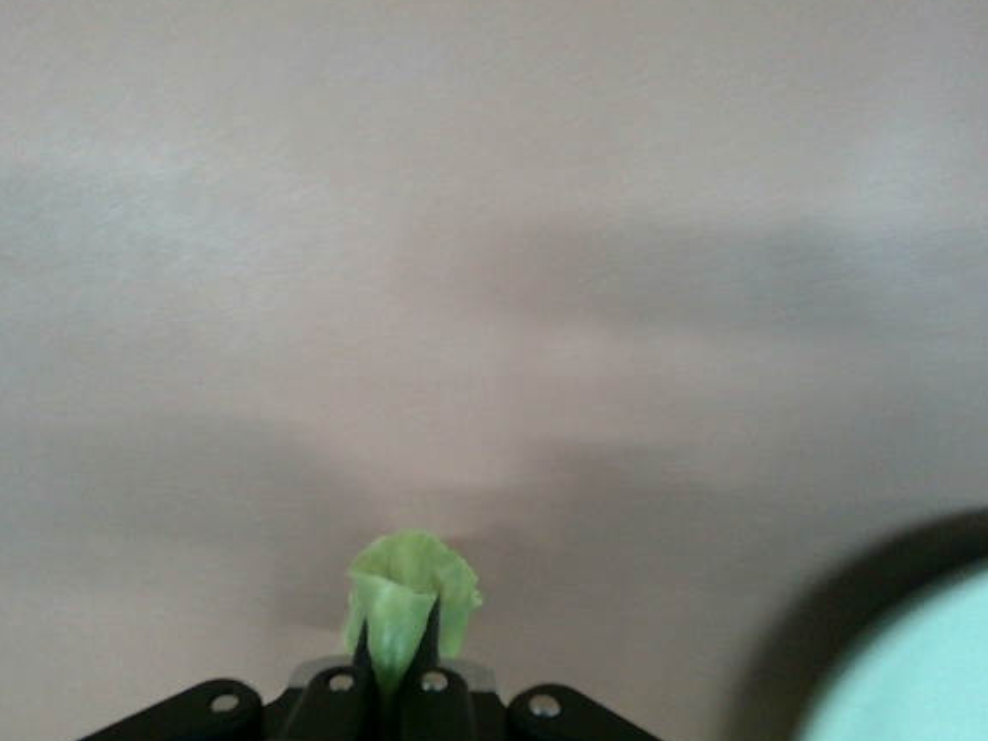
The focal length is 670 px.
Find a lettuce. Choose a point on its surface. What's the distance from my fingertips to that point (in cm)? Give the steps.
Where the fingertips would meet: pixel (403, 650), depth ≈ 16.4 cm
Lettuce: pixel (406, 603), depth ≈ 14.7 cm
Forward = object depth - fingertip depth = 14.7 - 16.4 = -1.7 cm
Right of the fingertips ≈ 0.2 cm
Down from the fingertips ≈ -1.7 cm
Straight-line distance = √(forward² + right² + down²) = √((-1.7)² + 0.2² + (-1.7)²) = 2.4 cm
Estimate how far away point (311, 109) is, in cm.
20.4
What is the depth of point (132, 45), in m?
0.20
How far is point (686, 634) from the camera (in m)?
0.24
